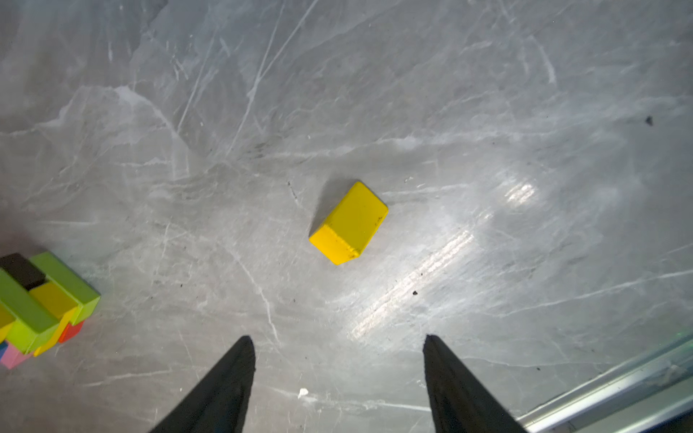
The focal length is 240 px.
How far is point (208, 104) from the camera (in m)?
0.165
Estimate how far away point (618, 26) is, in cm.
12.2
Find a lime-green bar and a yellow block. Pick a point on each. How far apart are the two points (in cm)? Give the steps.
Lime-green bar: at (85, 298), depth ~ 21.6 cm
Yellow block: at (343, 236), depth ~ 14.4 cm
Gap across the image ~ 23.5 cm
Depth gap = 21.6 - 14.4 = 7.2 cm
Straight-line distance = sqrt(gap across the image**2 + depth gap**2) = sqrt(23.5**2 + 7.2**2) = 24.6 cm
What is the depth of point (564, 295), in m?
0.160
